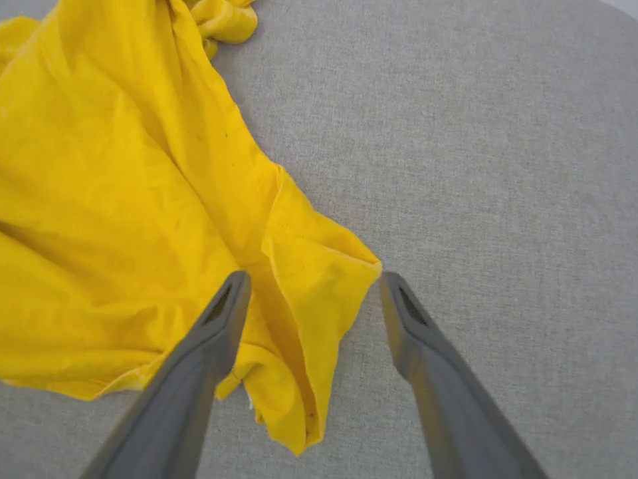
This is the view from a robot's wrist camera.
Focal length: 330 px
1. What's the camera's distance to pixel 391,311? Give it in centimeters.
The camera sees pixel 391,311 at a depth of 9.3 cm.
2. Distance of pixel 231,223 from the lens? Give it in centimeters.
The distance between the lens and pixel 231,223 is 18.4 cm.
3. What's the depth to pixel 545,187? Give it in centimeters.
The distance between the lens and pixel 545,187 is 21.2 cm.
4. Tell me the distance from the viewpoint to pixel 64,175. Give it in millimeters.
The camera sees pixel 64,175 at a depth of 179 mm.
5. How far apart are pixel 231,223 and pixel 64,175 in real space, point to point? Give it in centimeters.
The actual distance between pixel 231,223 and pixel 64,175 is close to 9.7 cm.
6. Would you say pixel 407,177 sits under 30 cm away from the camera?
Yes
